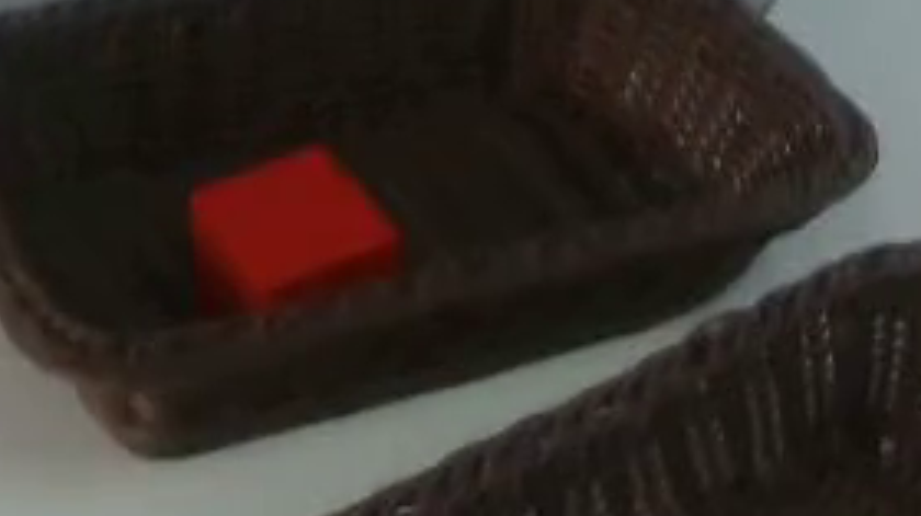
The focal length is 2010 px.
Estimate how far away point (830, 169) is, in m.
0.65
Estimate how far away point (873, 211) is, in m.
0.74
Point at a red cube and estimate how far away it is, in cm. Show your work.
Location: (294, 231)
Opposite edges: (194, 258), (376, 200)
Size in the image = sqrt((376 - 194)^2 + (258 - 200)^2) = 191 px
True size ≈ 6.0 cm
Distance from the camera = focal length * true size / size in the image = 2010 * 6.0 / 191 = 63.1 cm
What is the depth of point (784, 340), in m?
0.59
